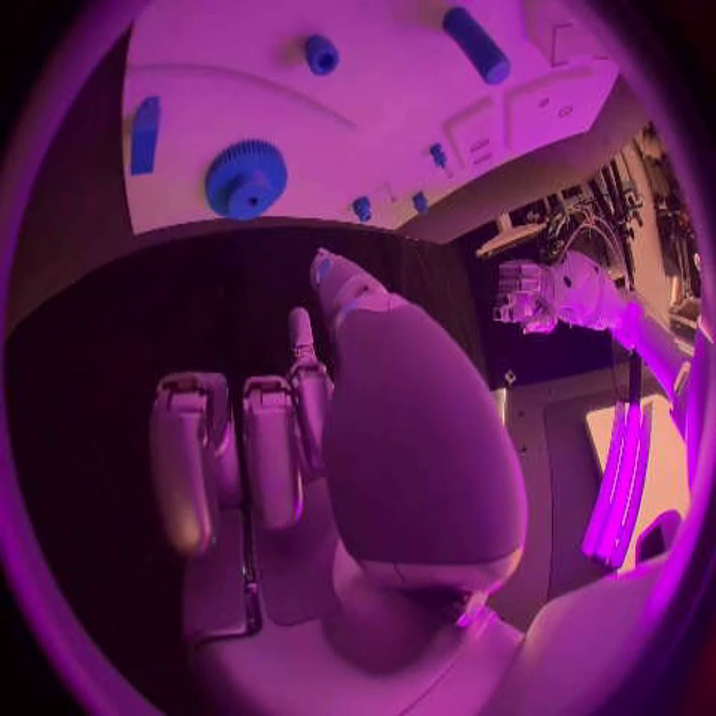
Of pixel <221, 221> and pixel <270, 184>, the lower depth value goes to pixel <270, 184>.
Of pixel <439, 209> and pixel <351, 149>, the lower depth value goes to pixel <351, 149>.
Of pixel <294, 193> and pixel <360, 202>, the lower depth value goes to pixel <294, 193>.
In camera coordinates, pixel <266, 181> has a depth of 110 mm.
